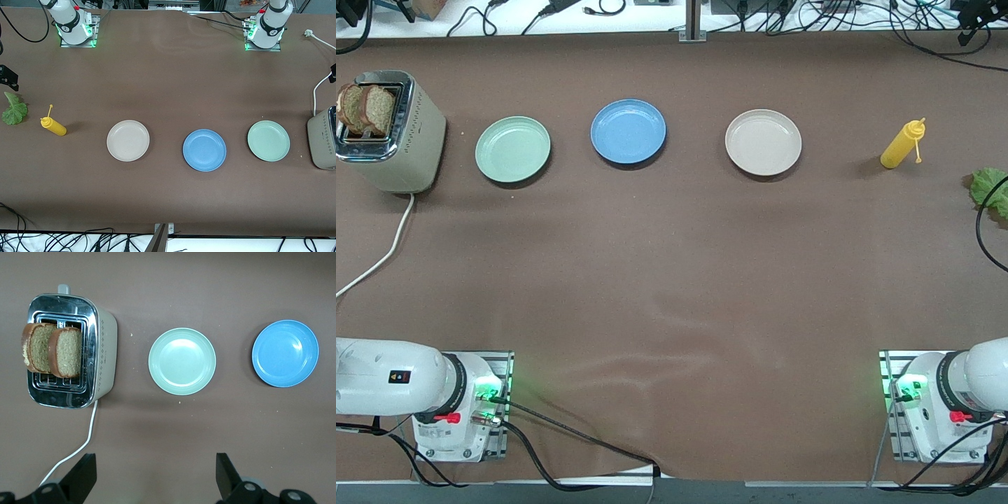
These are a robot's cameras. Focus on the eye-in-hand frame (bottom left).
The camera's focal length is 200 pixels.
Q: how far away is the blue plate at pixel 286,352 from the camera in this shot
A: 612 millimetres
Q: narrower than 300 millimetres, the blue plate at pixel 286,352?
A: yes
